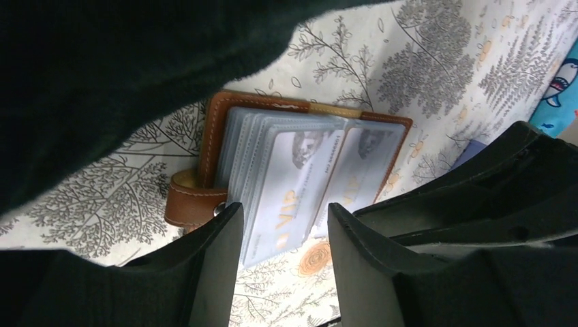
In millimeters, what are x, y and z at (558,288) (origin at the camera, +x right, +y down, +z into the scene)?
(29, 13, 32)

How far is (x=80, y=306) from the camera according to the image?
0.118 ft

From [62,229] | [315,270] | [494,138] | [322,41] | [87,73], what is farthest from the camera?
[494,138]

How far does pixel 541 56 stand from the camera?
30.9cm

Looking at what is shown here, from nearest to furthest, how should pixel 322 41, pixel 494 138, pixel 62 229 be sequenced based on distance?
1. pixel 62 229
2. pixel 322 41
3. pixel 494 138

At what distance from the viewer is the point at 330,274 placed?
28.8cm

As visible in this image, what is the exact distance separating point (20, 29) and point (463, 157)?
357 mm

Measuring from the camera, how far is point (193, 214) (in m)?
0.138

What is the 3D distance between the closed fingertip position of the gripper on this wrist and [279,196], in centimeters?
1.3

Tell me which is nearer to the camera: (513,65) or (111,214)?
(111,214)

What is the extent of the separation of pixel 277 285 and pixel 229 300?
0.143 meters

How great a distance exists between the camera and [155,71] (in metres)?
0.110

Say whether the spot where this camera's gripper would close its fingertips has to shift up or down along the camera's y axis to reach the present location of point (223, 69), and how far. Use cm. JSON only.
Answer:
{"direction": "up", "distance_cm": 6.1}

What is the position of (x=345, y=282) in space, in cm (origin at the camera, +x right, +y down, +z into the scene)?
(1.8, 3.8, 9.6)

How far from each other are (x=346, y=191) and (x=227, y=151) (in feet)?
0.332

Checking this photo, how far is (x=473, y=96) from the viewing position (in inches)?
10.61

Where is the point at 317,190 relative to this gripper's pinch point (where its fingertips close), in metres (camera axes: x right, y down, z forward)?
(0.020, -0.004, 0.036)

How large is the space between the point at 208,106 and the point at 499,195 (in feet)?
0.569

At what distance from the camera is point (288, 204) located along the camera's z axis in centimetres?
17.1

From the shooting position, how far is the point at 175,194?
13.2 centimetres

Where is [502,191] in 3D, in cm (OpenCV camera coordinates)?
(12.6, 1.5, 17.2)

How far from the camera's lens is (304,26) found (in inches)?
5.56

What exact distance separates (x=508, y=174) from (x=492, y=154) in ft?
0.047

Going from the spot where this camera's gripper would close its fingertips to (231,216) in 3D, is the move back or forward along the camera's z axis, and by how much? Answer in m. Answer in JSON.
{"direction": "back", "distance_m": 0.032}

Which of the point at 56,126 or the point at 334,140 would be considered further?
the point at 334,140

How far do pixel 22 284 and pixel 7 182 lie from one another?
0.345 feet

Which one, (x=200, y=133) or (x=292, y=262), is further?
(x=292, y=262)
